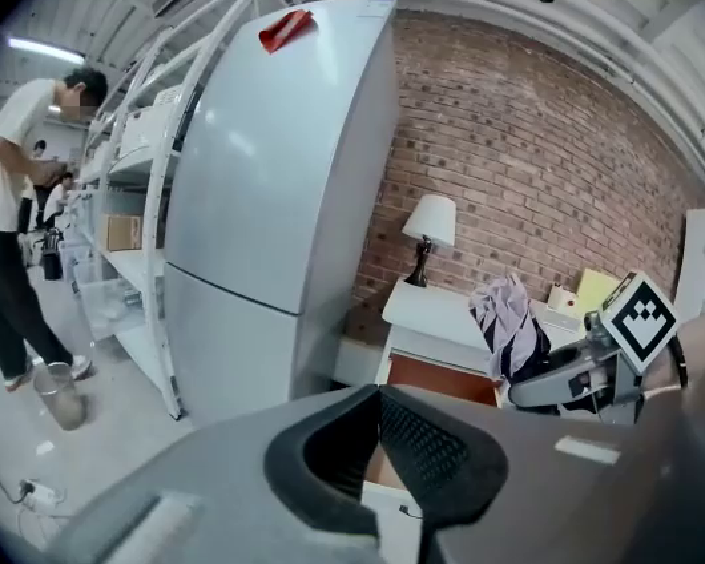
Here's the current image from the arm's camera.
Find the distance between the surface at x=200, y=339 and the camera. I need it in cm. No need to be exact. Its depth is about 51 centimetres.
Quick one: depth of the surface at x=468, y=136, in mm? Somewhere near 744 millimetres.
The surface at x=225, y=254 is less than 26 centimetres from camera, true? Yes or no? no
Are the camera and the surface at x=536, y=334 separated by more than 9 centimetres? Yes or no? yes
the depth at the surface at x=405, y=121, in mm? 818 millimetres, roughly.
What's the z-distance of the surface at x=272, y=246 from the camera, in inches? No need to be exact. It's 16 inches away.
